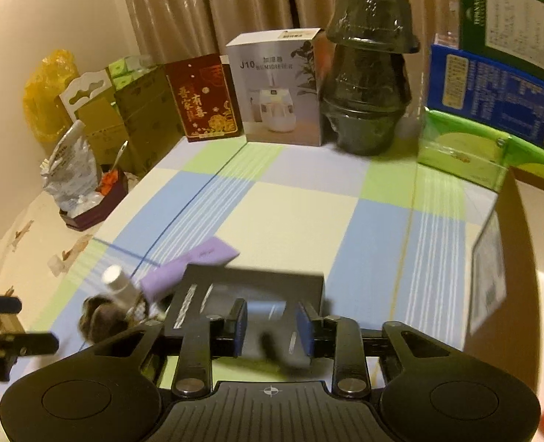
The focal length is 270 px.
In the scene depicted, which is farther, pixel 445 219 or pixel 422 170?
pixel 422 170

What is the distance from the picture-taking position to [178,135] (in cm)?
128.2

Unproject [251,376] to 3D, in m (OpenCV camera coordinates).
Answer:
(-0.017, 0.129, 0.204)

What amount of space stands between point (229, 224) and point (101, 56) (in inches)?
68.48

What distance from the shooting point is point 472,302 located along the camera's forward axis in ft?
0.664

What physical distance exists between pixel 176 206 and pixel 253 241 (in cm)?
14.0

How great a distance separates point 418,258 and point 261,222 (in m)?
0.184

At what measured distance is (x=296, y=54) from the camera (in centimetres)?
33.1

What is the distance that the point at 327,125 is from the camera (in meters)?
0.424

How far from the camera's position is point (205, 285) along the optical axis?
22.6cm

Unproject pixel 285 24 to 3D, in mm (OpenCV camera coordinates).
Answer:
(64, -939, 1075)

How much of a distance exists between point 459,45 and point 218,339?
1.267ft

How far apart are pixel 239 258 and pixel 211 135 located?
0.289 metres

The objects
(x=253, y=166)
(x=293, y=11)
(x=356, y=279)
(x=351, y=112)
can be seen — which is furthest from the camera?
(x=293, y=11)

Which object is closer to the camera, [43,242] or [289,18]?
[43,242]

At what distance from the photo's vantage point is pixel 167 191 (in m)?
0.406

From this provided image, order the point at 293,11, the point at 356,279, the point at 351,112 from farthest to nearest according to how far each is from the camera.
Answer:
the point at 293,11 > the point at 351,112 > the point at 356,279

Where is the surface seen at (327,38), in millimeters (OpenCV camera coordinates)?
(79, -266, 330)

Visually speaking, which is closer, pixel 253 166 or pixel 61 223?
pixel 253 166

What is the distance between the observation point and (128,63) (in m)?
1.001

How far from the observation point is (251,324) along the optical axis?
0.195 m

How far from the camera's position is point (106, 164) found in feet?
3.279

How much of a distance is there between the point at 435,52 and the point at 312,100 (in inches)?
7.59
